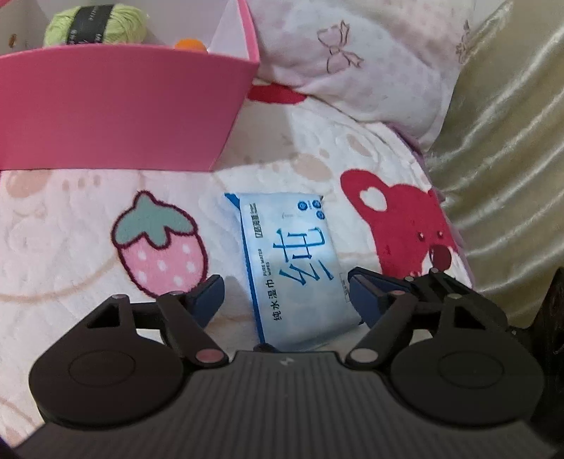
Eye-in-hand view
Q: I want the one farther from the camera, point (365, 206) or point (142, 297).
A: The more distant is point (365, 206).
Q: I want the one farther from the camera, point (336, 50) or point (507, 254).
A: The more distant is point (507, 254).
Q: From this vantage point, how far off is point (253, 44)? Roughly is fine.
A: The depth is 5 in.
